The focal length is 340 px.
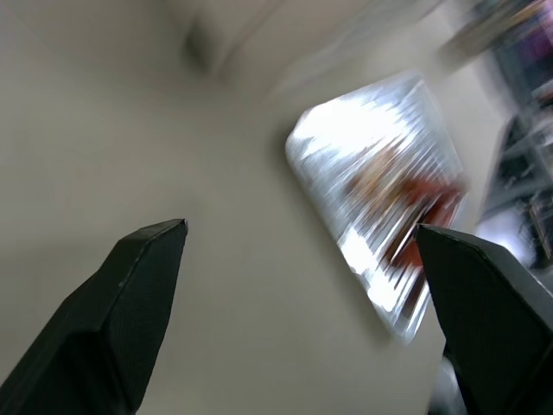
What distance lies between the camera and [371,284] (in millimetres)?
211

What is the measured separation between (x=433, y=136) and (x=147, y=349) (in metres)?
0.33

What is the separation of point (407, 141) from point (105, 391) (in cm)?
29.4

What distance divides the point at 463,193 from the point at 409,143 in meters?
0.09

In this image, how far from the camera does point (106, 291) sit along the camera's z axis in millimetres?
61

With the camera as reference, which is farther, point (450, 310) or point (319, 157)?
point (319, 157)

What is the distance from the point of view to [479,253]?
72mm

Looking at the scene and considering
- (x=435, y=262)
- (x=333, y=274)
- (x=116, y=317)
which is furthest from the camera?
(x=333, y=274)

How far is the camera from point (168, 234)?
0.08 meters

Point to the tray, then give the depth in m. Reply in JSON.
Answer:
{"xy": [371, 165], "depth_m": 0.252}

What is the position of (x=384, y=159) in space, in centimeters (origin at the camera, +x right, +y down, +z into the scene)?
(8.6, -3.9, 26.7)

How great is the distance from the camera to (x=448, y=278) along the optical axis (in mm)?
82

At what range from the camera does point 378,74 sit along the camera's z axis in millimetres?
301

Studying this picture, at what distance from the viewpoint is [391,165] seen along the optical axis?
0.888 feet

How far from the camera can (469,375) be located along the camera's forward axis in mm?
72

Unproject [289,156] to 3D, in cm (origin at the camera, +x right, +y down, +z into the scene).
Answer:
(0.8, -3.0, 19.6)

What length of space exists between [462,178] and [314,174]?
0.22 m

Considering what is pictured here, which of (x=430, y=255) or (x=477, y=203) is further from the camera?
(x=477, y=203)
